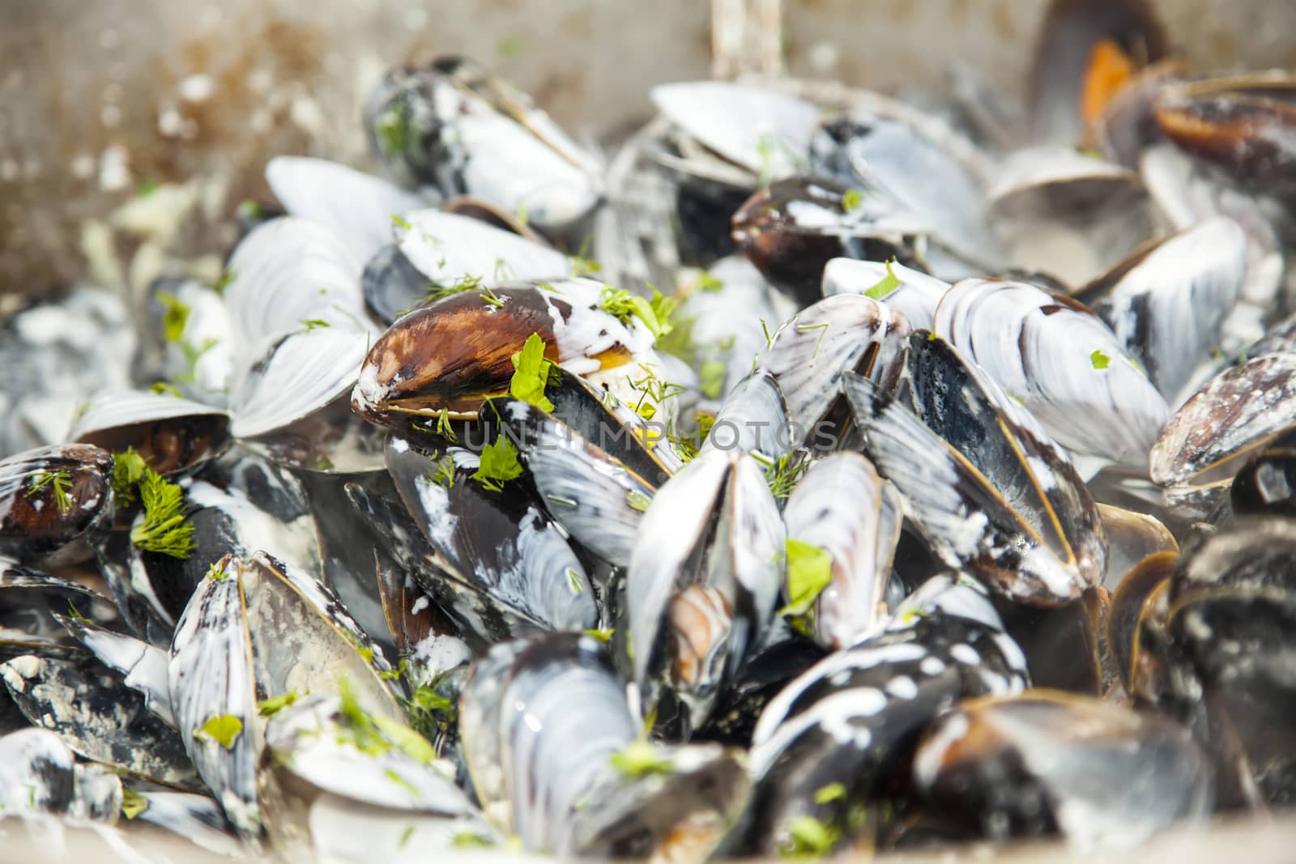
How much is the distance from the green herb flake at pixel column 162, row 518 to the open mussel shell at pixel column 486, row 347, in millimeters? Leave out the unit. 84
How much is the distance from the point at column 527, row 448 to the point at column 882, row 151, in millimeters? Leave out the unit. 159
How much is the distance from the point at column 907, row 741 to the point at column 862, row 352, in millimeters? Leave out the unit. 77
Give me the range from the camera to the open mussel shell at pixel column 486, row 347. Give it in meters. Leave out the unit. 0.212
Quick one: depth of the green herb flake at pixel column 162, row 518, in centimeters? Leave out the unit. 23.0
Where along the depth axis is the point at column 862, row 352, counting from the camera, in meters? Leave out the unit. 0.210
